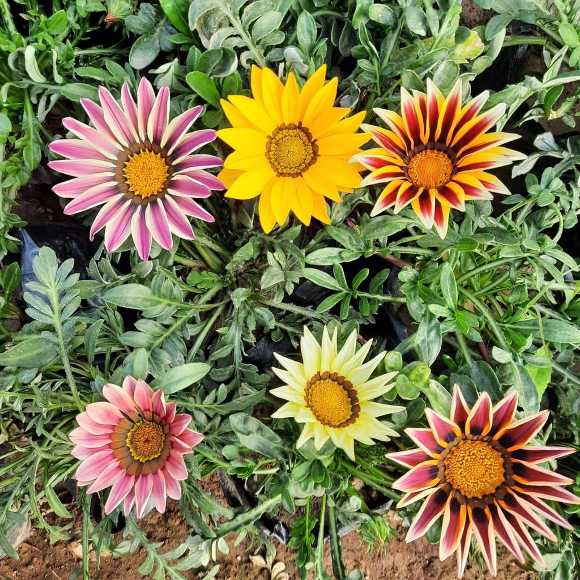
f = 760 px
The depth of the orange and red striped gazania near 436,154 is 12.9 inches.
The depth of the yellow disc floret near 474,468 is 12.9 inches.
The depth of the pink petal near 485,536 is 12.7 inches.
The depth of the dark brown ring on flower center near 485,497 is 12.9 inches.
